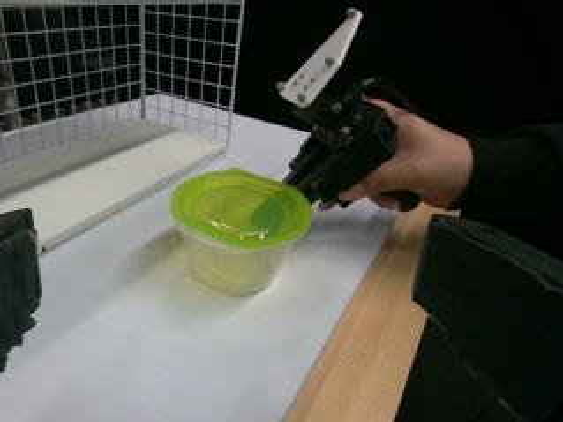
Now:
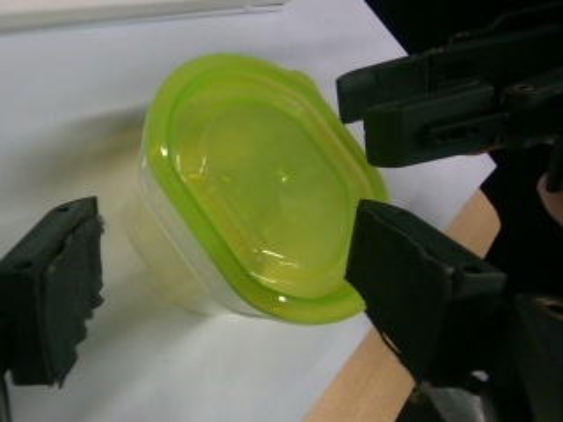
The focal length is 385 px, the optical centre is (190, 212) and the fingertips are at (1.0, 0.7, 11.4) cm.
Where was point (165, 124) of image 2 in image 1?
[179, 205]
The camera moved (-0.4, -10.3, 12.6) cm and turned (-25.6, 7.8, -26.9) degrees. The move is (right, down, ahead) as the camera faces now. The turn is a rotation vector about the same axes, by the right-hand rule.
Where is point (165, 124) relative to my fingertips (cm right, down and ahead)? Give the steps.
In image 1: (179, 205)
Lens distortion: small
Corrected for the turn = (179, 205) rotated by (25.6, -7.8, 26.9) degrees = (172, 6)
Disparity in y = 6 - 124 = -118 px
Pixels from centre = 6 - 212 = -206 px
Depth = (focal length * move down - pixels from centre * move ahead) / disparity = (385 * (-10.3) - (-206) * 12.6) / (-118) = (-3965.5 - (-2595.6)) / (-118) = -1369.9 / (-118) = 11.6 cm
Right of the camera = (x - centre x) * depth / focal length = (165 - 190) * 11.6 / 385 = -0.8 cm
Down from the camera = (y - centre y) * depth / focal length = (124 - 212) * 11.6 / 385 = -2.7 cm
From the fingertips = (right, down, depth) - fingertips = (-0.8, -2.7, 11.6) - (1.0, 0.7, 11.4) = (-1.8, -3.4, 0.2) cm
Between the fingers? no
